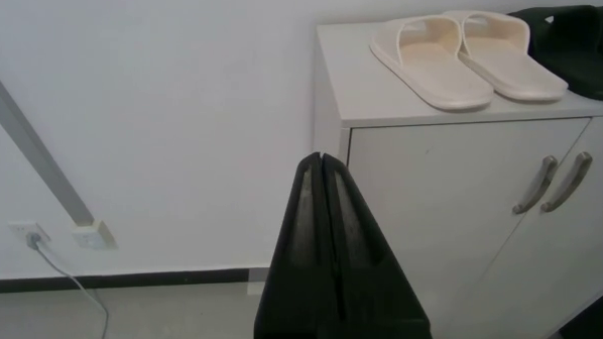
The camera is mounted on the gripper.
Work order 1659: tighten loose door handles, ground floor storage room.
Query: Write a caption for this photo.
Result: A black gripper points toward a white wall beside a cabinet with footwear on top.
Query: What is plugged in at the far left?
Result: It is a white plug with a cable, in a wall outlet.
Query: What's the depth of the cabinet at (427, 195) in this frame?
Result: 40.9 centimeters
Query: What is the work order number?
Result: 1659
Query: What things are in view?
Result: A cabinet with metal handles, pale slippers, dark footwear, wall outlets, a plug with a cable, and a black gripper are in view.
